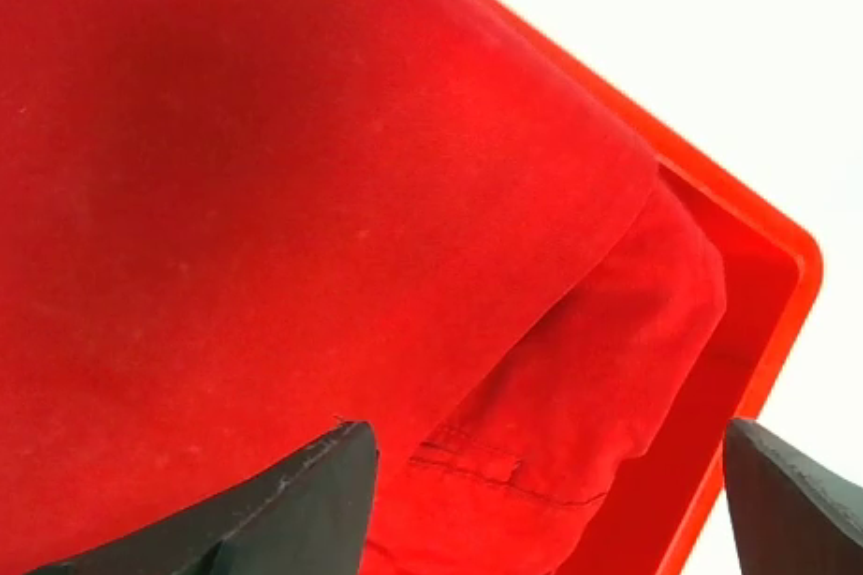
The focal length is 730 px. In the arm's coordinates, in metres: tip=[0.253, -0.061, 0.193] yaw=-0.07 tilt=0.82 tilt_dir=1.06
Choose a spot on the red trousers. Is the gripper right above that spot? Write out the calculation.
Red trousers: pixel (266, 193)
Where the gripper would land: (428, 367)
Gap right in the picture ≈ -0.046 m
Gap up in the picture ≈ 0.053 m
Picture right, in the arm's axes = (cos(yaw), sin(yaw)) = (cos(-0.07), sin(-0.07)) = (0.998, -0.070)
Picture up, in the arm's axes = (-sin(yaw), cos(yaw)) = (0.070, 0.998)
Move = gap right × picture right + gap up × picture up = -0.046 × (0.998, -0.070) + 0.053 × (0.070, 0.998) = (-0.042, 0.056) m
New position = tip + move = (0.253, -0.061) + (-0.042, 0.056) = (0.211, -0.005) m
Length of the move = √((-0.042)² + 0.056²) = 0.070 m
Lined up (within 0.02 m)? 0.070 ≥ 0.02, so no
